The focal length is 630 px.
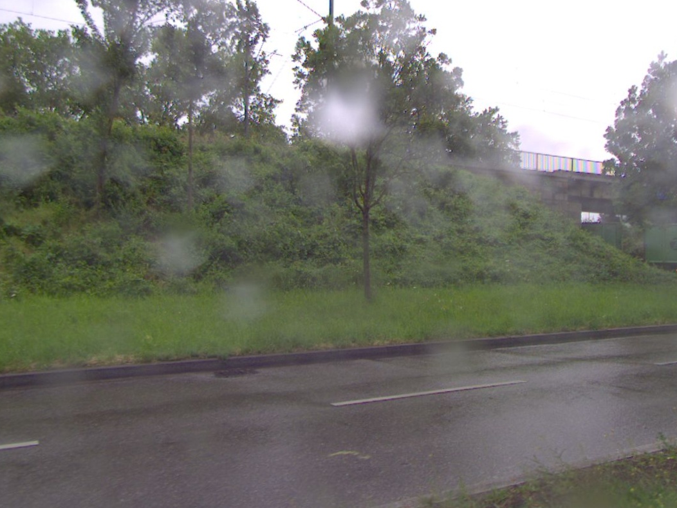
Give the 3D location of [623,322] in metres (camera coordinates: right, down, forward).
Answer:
(6.55, 1.51, 14.81)

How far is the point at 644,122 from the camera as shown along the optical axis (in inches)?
992

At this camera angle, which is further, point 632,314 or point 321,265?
point 321,265

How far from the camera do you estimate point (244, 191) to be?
2262 cm

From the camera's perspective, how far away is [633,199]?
23.8 metres

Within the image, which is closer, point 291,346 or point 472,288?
point 291,346

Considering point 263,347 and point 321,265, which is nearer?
point 263,347

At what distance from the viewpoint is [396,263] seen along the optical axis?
2101 centimetres

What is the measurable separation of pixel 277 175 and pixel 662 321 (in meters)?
14.4

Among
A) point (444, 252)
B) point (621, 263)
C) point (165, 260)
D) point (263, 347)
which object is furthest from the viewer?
point (621, 263)

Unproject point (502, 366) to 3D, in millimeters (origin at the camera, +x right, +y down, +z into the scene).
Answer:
(3432, 2268, 13456)

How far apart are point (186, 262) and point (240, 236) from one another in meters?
2.14

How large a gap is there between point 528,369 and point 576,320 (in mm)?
1830

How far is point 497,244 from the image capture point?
25366mm

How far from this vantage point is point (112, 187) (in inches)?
762

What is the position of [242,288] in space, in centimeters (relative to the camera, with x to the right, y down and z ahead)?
(-243, 83, 1596)

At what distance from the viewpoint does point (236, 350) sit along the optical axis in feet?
31.9

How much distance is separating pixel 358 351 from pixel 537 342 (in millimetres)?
5003

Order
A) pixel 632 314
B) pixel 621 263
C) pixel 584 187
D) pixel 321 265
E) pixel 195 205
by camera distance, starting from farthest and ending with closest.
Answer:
pixel 584 187 > pixel 621 263 > pixel 195 205 > pixel 321 265 > pixel 632 314

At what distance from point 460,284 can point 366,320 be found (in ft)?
28.2

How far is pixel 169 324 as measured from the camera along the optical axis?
37.0 feet

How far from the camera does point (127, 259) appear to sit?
55.1 feet

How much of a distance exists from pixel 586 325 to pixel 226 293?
27.0 ft
